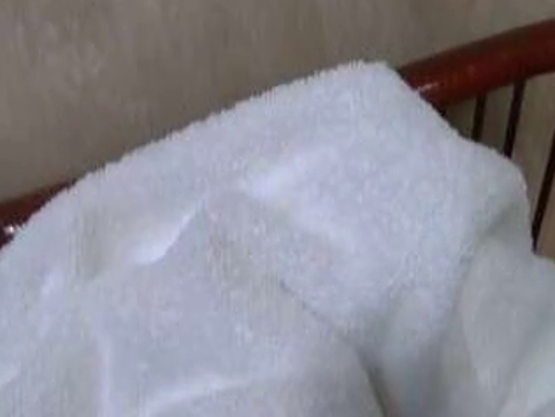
Measure how far pixel column 83, row 85 and pixel column 162, row 0 are from each other. Measure in meters. -> 0.044
Camera distance of pixel column 162, row 0? Measure in meters. -> 0.232
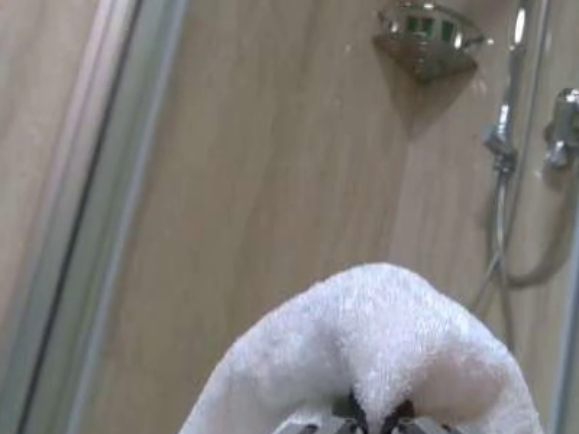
Measure how far the towel at column 364, row 353 and the shower hose at column 503, row 210 are from each other. Measure in meters. -> 0.668
Camera distance of the shower hose at column 503, row 210? Measure in meters. -> 0.783
